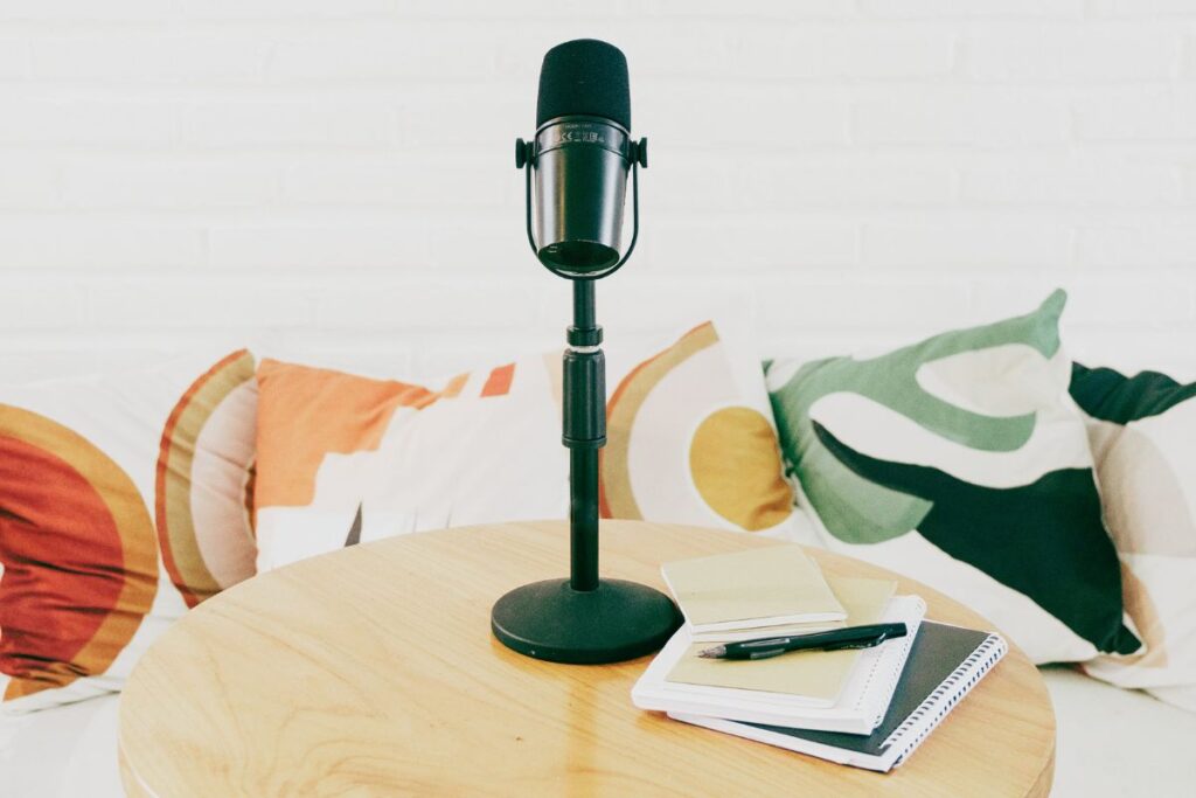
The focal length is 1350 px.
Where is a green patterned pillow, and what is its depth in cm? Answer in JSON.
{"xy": [962, 478], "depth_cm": 139.4}
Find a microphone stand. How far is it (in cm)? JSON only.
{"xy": [584, 596], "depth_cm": 96.4}
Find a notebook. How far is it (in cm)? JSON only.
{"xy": [908, 710], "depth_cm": 81.3}
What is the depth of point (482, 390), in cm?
148.8
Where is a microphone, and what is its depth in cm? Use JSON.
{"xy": [582, 254], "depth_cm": 90.9}
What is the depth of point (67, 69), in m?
1.607
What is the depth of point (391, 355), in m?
1.696
